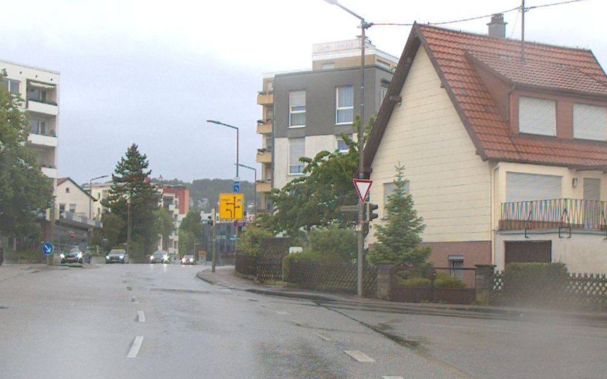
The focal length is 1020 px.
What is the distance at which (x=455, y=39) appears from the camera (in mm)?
36569

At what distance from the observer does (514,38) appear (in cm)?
3811

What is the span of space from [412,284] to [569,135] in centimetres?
840

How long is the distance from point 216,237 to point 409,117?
27286mm

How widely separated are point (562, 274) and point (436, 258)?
8.19 m

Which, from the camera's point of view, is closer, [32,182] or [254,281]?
[254,281]

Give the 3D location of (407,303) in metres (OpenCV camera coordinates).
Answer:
(2.94, 3.10, 28.71)

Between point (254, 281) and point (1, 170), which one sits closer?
point (254, 281)

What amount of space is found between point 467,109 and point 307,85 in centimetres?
3159

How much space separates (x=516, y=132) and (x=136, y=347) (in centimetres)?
2199

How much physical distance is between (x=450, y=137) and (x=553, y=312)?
10549 millimetres

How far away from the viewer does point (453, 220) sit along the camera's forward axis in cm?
3452

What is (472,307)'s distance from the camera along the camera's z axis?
26.9 m

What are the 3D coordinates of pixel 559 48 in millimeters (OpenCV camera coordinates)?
(9836, -5162, 39310)

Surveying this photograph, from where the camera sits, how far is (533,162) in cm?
3339

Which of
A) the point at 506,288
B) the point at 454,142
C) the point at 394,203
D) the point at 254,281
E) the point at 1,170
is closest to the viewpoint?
the point at 506,288

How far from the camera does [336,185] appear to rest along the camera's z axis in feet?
135

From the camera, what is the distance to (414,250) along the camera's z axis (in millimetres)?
31771

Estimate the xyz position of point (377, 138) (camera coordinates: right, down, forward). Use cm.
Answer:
(278, -183, 3841)

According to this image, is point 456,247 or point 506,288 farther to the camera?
point 456,247

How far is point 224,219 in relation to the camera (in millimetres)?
62418

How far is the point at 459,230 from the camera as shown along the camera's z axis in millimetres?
34195

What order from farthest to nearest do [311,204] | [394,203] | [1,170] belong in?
[1,170]
[311,204]
[394,203]
